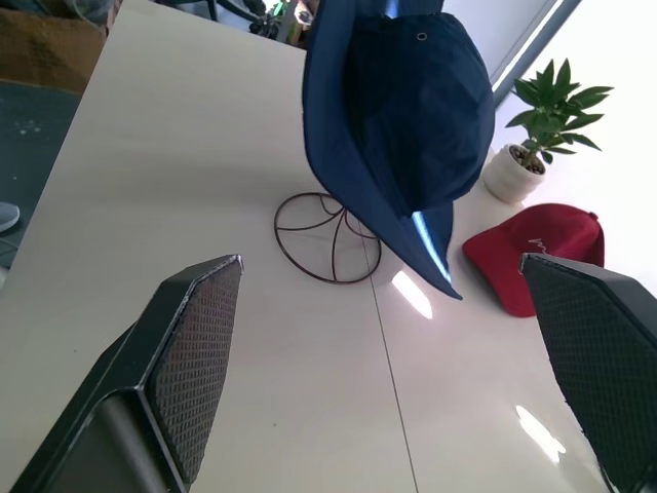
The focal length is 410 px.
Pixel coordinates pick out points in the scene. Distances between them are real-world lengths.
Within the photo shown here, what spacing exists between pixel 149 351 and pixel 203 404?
2.0 centimetres

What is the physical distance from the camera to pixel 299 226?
54.2 cm

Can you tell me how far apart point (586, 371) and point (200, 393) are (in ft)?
0.241

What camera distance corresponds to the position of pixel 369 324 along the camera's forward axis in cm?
49.2

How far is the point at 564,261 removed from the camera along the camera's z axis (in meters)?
0.092

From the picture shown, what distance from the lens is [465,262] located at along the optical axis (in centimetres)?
65.5

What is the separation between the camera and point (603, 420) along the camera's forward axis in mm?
73

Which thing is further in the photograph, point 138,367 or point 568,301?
point 568,301

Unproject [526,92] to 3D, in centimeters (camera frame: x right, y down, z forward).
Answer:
(38.4, -29.2, 76.7)

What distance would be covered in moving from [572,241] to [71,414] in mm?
761

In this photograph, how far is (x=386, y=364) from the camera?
465 mm

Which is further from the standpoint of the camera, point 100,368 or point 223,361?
point 223,361

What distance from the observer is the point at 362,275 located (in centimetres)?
53.5

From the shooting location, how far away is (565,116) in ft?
2.417

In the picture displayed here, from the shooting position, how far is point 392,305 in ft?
1.719

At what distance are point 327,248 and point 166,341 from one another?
476mm

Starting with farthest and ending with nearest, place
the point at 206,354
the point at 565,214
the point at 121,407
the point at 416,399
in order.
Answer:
1. the point at 565,214
2. the point at 416,399
3. the point at 206,354
4. the point at 121,407

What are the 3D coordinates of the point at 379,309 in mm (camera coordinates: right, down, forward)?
(70, 79, 511)

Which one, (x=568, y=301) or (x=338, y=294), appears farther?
(x=338, y=294)

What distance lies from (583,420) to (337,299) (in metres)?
0.419

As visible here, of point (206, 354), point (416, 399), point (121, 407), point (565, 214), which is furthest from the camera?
point (565, 214)

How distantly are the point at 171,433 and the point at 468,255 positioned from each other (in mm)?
648

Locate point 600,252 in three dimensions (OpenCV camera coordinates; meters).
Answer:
(0.471, 0.009, 0.689)
